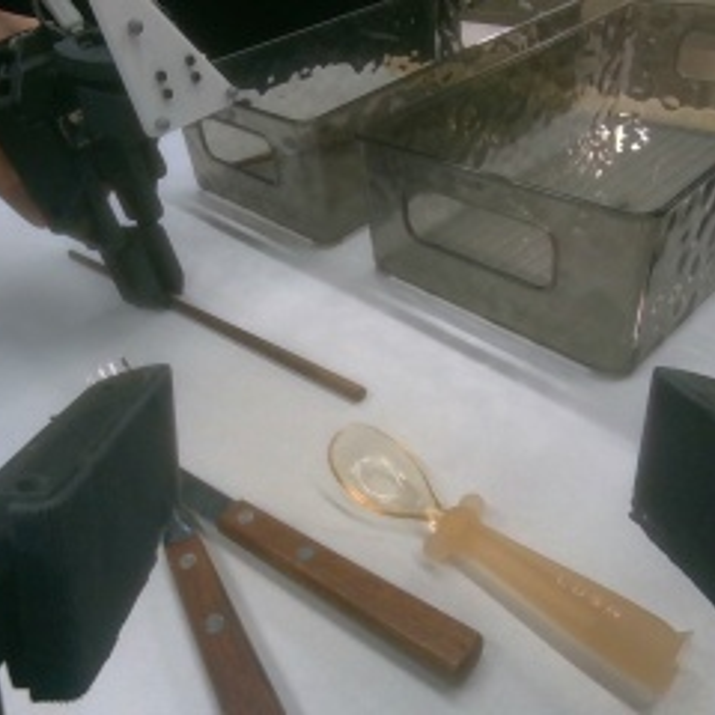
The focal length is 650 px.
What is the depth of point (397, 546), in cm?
22.2
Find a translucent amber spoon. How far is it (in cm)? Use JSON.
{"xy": [606, 633], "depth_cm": 17.8}
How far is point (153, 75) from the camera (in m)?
0.264
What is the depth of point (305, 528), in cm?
23.3
